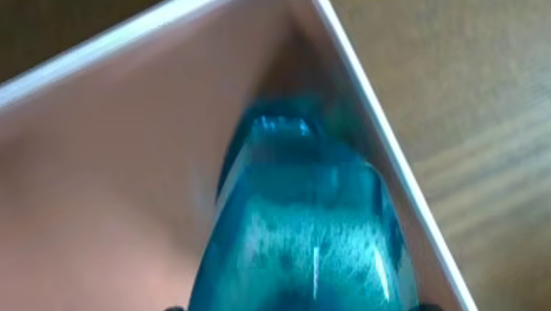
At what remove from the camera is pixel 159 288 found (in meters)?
0.22

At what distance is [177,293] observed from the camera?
0.728 ft

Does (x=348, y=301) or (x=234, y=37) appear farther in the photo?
(x=234, y=37)

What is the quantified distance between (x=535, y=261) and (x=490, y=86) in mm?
75

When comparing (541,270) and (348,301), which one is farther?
(541,270)

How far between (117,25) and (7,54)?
0.145 feet

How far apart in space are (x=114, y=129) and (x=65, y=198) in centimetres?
3.4

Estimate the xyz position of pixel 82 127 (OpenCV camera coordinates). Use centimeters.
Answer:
(-7.3, -1.1, 21.0)

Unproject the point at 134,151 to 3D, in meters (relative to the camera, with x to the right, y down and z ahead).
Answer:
(-0.054, -0.002, 0.211)

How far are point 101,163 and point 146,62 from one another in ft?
0.14

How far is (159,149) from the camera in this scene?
21.1 centimetres

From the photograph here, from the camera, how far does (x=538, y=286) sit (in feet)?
0.72

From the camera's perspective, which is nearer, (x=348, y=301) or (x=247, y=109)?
(x=348, y=301)

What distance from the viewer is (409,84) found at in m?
0.21

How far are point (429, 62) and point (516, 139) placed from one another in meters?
0.05

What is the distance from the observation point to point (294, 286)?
7.8 cm

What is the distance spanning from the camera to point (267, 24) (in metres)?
0.20

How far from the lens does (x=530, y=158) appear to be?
0.21 meters

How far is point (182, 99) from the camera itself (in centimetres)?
20.8

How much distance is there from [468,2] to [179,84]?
0.12 metres

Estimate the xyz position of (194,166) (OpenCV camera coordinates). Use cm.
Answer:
(-3.1, 0.4, 21.3)
